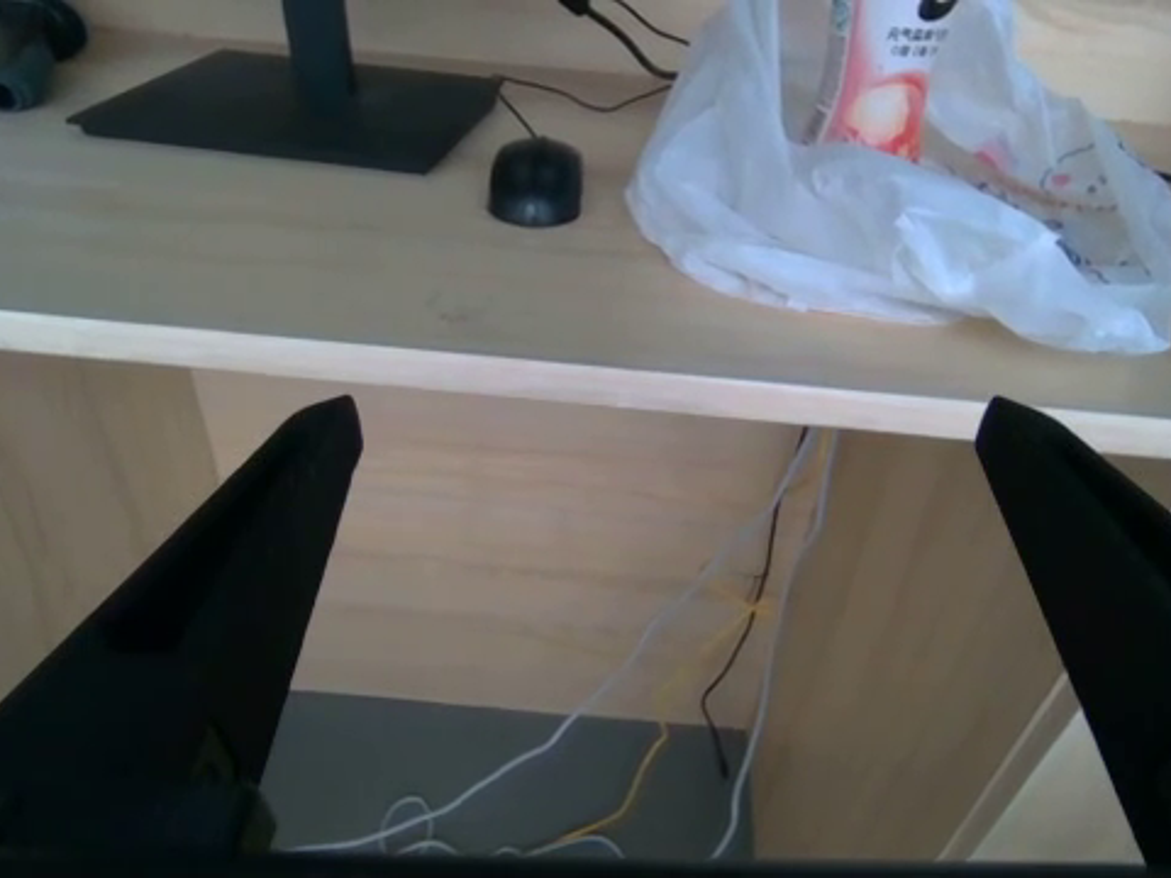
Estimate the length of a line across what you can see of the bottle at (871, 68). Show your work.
Real size ≈ 5.0 cm
Edge pixels: (829, 61), (927, 79)
Size in the image = √((927 - 829)² + (79 - 61)²) = 100 px
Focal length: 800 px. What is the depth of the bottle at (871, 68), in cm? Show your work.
Distance = focal length × real size / size in the image = 800 × 5.0 / 100 = 40.0 cm
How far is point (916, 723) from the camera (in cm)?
61.7
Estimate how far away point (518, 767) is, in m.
1.134
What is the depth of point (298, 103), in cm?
52.3
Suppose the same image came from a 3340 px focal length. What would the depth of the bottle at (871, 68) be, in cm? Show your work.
Distance = focal length × real size / size in the image = 3340 × 5.0 / 100 = 167.0 cm
